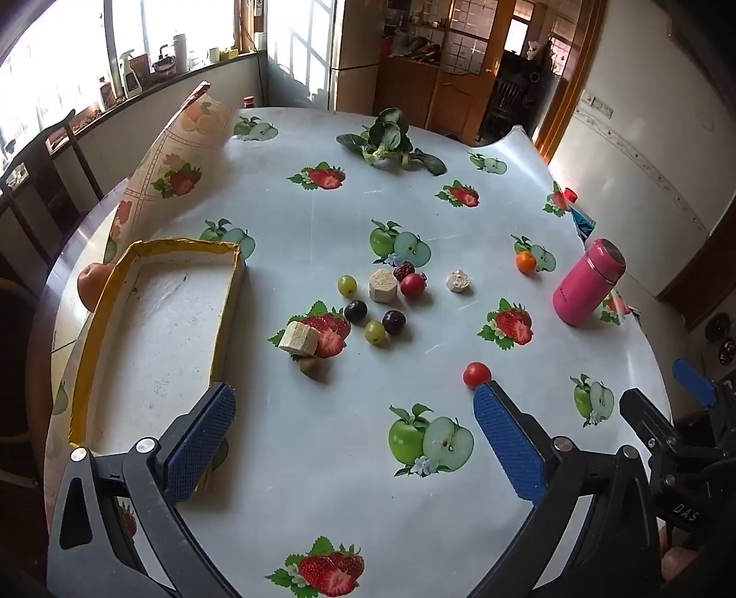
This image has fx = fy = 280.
Question: does point (471, 491) sit further than 6 inches away from the lens
Write 1 for yes and 0 for no.
Answer: 1

Question: does point (262, 487) sit further than 6 inches away from the lens
Write 1 for yes and 0 for no.
Answer: 1

Question: does point (450, 83) sit further than 30 inches away from the lens
Write 1 for yes and 0 for no.
Answer: 1

Question: does point (356, 119) sit further than 40 inches away from the lens
Write 1 for yes and 0 for no.
Answer: 0

Question: does point (500, 503) sit further than 5.7 inches away from the lens
Write 1 for yes and 0 for no.
Answer: 1

Question: does point (228, 163) sit further than 42 inches away from the lens
Write 1 for yes and 0 for no.
Answer: 0

Question: How far back from the lens is point (549, 283)? (in inches)
Answer: 15.5 inches.

